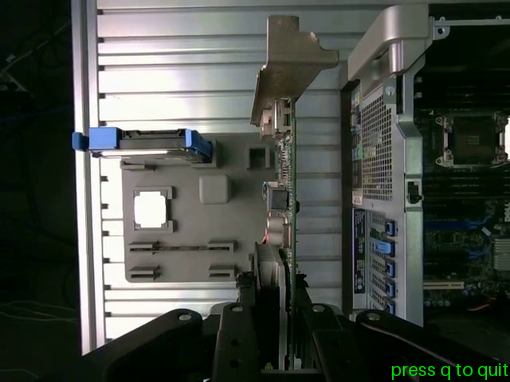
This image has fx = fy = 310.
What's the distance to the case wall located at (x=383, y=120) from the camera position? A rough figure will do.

328 mm

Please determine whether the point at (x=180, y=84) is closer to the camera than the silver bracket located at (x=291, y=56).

no

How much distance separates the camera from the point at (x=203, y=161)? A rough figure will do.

398 mm

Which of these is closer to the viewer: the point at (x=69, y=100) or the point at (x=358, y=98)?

the point at (x=358, y=98)

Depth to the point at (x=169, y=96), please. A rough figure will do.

451 mm

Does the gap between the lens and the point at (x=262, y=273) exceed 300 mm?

no

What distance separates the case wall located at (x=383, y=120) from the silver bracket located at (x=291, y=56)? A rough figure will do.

249 mm

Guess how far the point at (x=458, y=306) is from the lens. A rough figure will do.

425 mm

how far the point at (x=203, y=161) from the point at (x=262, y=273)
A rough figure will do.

280 mm

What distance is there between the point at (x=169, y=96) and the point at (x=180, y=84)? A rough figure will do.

23 mm

